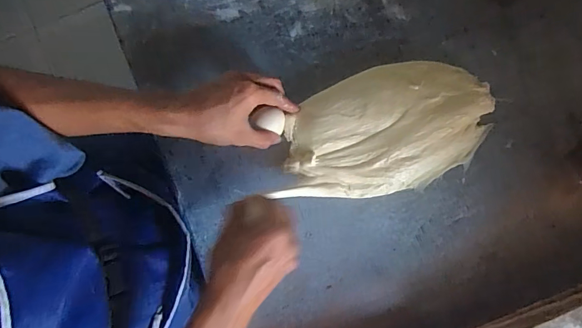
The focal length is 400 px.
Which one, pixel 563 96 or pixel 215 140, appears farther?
pixel 563 96

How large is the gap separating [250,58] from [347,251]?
28.4cm

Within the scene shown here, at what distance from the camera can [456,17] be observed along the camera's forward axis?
515 millimetres

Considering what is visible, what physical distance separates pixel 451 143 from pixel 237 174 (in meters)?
0.275

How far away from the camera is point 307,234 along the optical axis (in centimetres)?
51.0

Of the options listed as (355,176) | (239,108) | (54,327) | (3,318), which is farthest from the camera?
(355,176)

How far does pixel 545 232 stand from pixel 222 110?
0.427 metres

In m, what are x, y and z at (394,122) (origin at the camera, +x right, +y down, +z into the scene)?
(0.128, -0.051, 0.476)

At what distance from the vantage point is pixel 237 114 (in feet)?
1.425

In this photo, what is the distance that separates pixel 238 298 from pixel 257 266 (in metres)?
0.033

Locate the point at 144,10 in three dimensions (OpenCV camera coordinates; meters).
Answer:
(-0.196, -0.208, 0.549)

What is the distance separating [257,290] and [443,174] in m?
0.284

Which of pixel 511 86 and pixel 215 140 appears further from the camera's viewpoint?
pixel 511 86

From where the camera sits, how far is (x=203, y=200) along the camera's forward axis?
20.62 inches

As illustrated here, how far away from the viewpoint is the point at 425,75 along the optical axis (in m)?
0.484

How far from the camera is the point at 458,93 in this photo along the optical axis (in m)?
0.475

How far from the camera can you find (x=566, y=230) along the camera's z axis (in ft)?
1.581

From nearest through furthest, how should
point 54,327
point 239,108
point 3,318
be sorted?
point 3,318, point 54,327, point 239,108

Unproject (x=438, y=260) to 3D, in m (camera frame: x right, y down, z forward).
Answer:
(0.187, 0.123, 0.491)

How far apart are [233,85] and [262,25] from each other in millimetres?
140

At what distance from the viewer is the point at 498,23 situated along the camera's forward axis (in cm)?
51.2

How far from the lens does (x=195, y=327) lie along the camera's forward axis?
1.190 ft

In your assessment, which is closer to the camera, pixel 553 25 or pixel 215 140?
pixel 215 140
